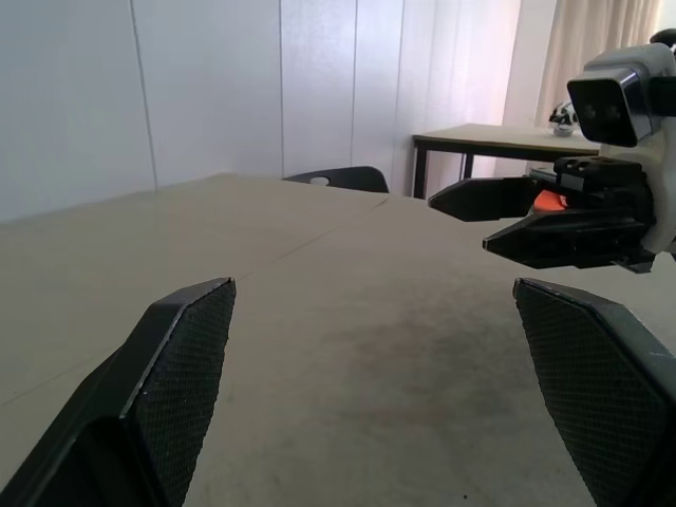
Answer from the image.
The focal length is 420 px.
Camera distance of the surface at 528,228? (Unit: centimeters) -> 20.0
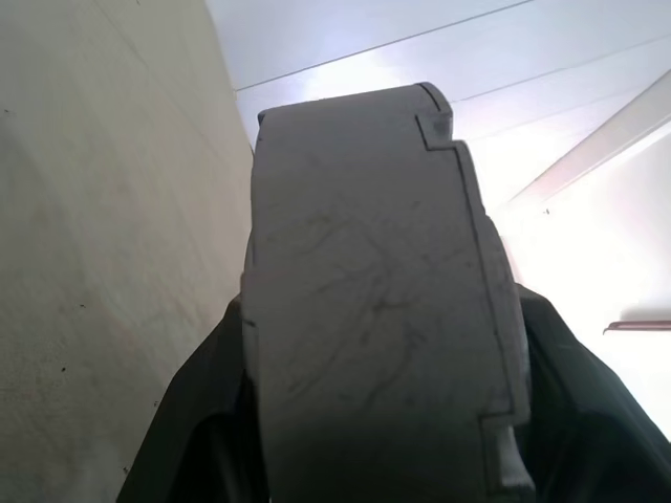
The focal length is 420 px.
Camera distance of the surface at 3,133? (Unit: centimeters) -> 10.7
